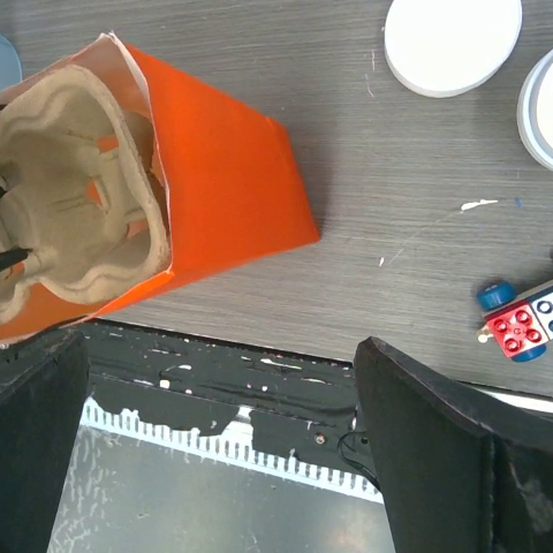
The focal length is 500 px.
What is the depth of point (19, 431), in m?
0.100
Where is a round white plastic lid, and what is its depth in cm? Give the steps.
Pixel: (451, 37)
Edge pixels: (385, 48), (512, 48)
Size in pixels = 512 - 385 = 127 px
Physical size: about 8.8 cm
Distance from the camera = focal length * physical size / size in pixels = 500 * 8.8 / 127 = 34.6 cm
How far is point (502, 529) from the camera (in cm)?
7.0
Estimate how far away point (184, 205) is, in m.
0.231
